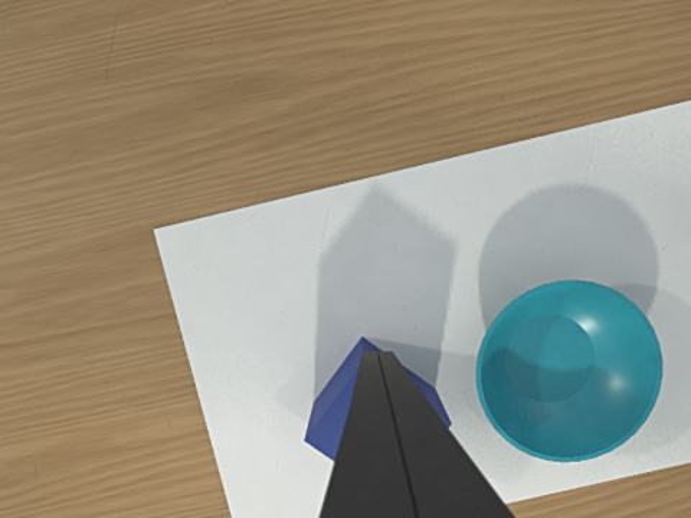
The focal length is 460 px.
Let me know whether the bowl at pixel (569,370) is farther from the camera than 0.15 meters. Yes.
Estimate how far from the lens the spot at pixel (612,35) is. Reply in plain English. The spot at pixel (612,35) sits about 0.284 meters away.
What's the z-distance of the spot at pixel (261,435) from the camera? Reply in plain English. About 0.310 meters from the camera.
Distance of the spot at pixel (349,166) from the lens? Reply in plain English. About 0.295 meters.
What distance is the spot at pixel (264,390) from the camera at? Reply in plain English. Depth: 0.308 meters.
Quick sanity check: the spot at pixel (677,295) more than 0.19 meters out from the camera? Yes.
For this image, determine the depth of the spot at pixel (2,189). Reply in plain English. Estimated at 0.302 meters.
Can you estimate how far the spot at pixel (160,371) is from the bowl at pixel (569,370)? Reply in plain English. roughly 0.267 meters
